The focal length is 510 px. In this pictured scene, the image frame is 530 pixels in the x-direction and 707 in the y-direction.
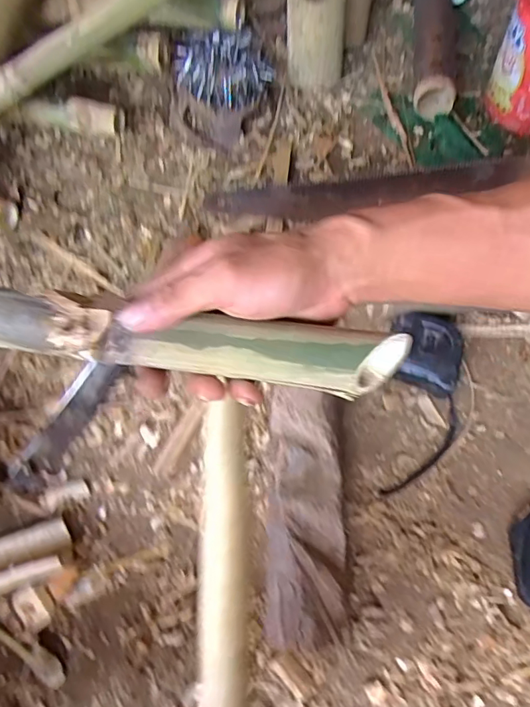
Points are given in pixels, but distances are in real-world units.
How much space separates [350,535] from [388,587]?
0.190ft

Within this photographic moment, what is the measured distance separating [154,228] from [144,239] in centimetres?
2.0

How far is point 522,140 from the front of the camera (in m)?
0.694

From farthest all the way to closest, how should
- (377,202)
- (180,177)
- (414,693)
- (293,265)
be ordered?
1. (180,177)
2. (377,202)
3. (414,693)
4. (293,265)

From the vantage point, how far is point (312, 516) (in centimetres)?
45.1

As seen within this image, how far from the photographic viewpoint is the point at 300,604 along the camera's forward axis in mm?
413

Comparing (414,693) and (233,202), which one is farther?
(233,202)

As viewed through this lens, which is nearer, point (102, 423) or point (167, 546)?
point (167, 546)

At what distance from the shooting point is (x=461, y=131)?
68.1 centimetres

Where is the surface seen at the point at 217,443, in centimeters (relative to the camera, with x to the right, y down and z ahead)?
(-3.6, 7.0, 39.5)

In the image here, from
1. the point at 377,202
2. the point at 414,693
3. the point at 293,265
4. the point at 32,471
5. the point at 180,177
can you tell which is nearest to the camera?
the point at 293,265

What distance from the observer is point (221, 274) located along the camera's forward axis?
257mm

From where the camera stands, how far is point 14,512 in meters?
0.511

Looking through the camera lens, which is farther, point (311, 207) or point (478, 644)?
point (311, 207)

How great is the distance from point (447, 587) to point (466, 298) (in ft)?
1.009

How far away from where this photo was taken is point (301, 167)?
70.9 cm

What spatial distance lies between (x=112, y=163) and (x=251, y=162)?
7.54 inches

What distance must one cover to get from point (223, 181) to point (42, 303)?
470mm

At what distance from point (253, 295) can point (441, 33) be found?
646mm

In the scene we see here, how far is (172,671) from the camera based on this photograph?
17.46 inches

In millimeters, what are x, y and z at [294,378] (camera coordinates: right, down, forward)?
(17, 14, 279)

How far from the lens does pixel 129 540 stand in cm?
49.5

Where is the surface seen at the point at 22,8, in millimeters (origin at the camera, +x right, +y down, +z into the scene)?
(-293, -415, 658)
